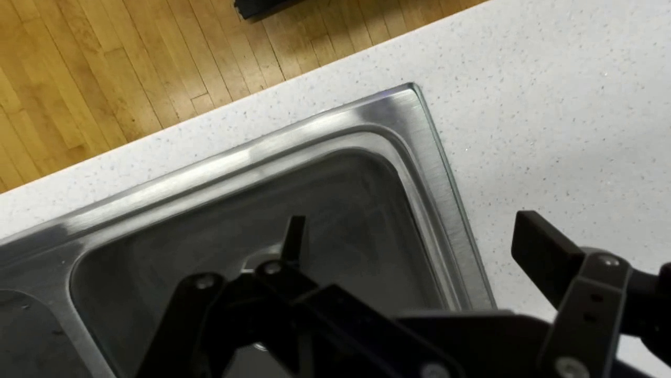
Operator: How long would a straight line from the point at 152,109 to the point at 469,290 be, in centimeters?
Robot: 111.3 centimeters
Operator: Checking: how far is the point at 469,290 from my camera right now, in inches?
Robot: 16.0 inches
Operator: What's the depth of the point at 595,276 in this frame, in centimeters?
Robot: 10.2 centimeters
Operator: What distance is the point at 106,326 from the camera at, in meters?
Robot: 0.424 meters
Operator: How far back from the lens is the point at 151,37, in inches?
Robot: 45.0 inches
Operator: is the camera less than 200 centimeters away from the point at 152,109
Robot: Yep
